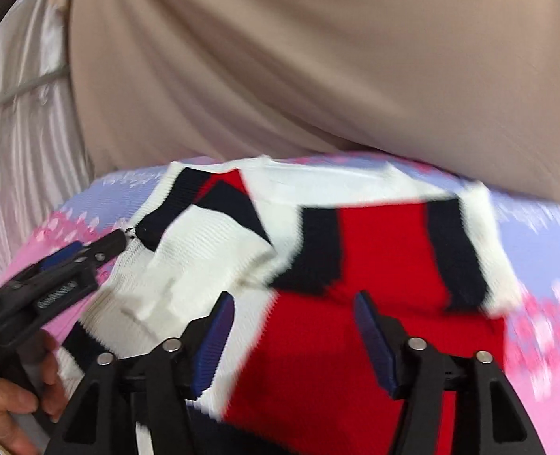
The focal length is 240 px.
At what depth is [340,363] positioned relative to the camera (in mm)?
154

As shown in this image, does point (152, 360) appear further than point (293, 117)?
No

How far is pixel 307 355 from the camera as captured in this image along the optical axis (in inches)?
6.44

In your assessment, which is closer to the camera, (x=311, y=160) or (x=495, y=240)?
(x=495, y=240)

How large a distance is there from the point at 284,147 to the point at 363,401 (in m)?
0.426

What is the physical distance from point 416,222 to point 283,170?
188 millimetres

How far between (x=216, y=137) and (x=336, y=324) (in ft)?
1.490

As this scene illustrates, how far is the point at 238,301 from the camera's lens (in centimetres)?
20.7

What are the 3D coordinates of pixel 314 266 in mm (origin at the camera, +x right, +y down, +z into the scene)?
(31, 34, 215)

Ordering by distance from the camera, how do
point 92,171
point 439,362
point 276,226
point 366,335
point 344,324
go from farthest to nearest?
point 92,171 > point 276,226 > point 344,324 > point 366,335 > point 439,362

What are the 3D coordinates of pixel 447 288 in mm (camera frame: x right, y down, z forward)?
(139, 51, 166)

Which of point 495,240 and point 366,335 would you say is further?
point 495,240

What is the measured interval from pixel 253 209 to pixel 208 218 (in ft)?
0.162

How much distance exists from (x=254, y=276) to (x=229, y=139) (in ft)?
1.187

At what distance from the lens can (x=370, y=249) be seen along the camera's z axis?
0.710ft

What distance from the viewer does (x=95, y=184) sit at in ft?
1.634

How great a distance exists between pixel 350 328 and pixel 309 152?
34.6 cm

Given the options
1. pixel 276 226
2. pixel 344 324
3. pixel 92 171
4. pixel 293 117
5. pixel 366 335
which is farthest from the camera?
pixel 92 171

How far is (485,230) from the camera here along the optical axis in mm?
194

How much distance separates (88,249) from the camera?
13.7 centimetres

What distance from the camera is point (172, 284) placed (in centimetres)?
22.1

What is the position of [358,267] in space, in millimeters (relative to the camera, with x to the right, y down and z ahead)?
(68, 35, 204)

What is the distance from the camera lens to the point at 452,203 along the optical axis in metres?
0.230
